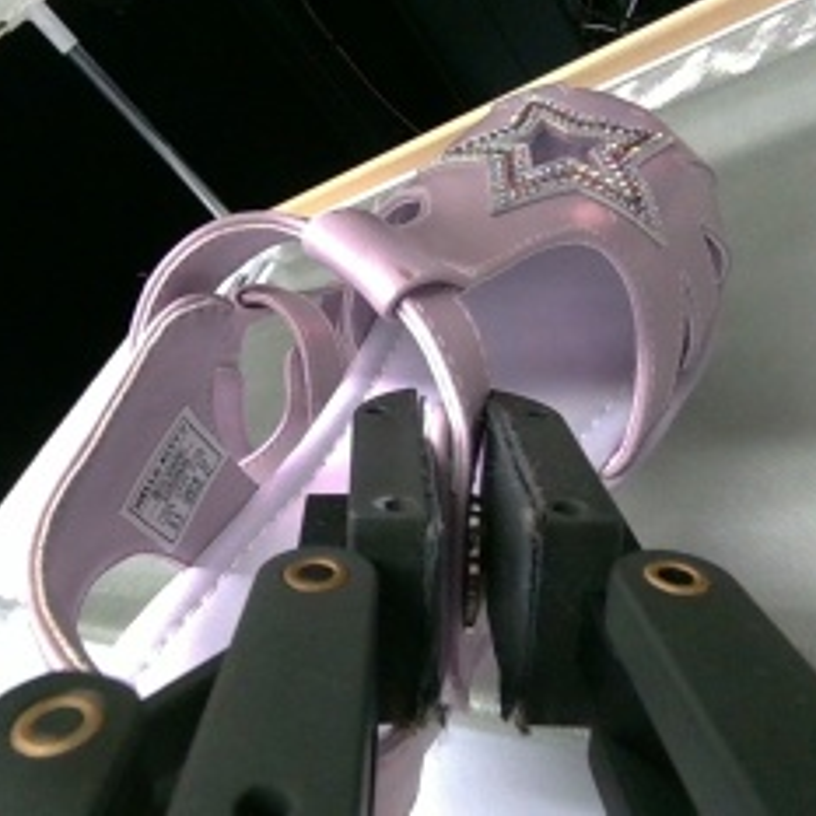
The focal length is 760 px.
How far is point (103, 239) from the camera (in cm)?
124.0
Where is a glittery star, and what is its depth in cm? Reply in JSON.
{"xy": [562, 152], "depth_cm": 13.6}
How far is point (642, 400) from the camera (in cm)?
12.5
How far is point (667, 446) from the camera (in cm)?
18.5
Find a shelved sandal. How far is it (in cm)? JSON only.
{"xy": [600, 309], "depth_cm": 16.3}
